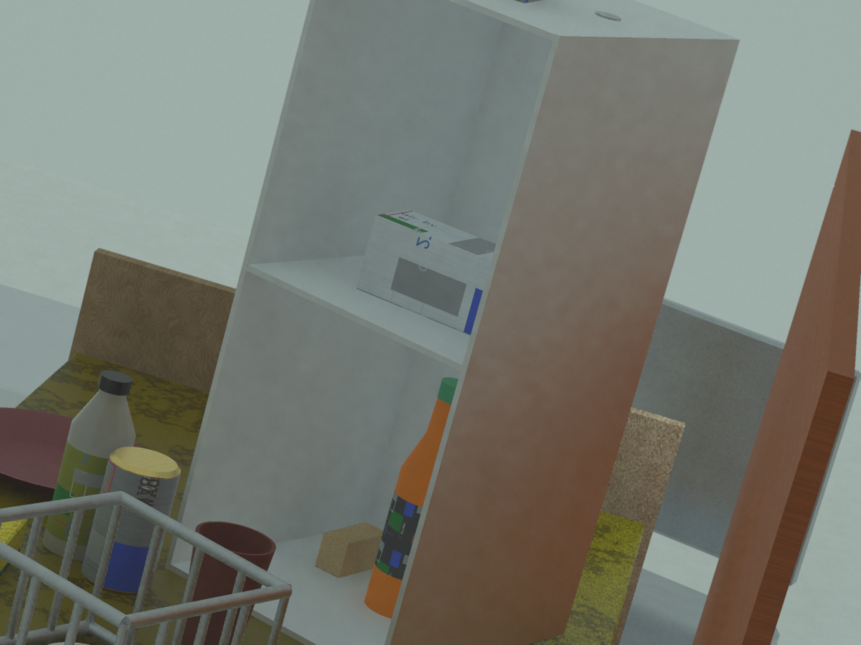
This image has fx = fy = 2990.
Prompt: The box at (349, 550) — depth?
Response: 9.4ft

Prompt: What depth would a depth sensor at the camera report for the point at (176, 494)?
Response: 9.9ft

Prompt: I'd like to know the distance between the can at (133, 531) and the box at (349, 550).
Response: 0.9ft

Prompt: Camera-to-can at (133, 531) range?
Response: 8.8ft

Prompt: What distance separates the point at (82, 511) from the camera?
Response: 8.3ft

